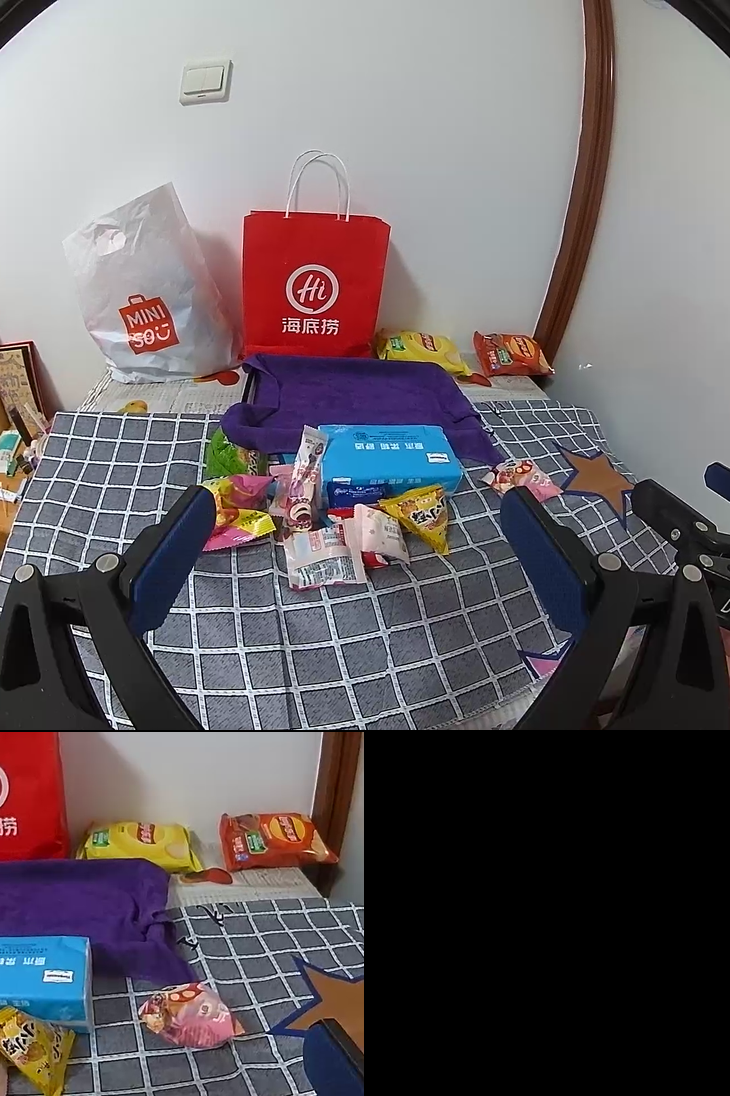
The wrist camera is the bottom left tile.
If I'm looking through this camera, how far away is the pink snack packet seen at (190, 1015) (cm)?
34.1

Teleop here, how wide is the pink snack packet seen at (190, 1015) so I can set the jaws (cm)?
6.0

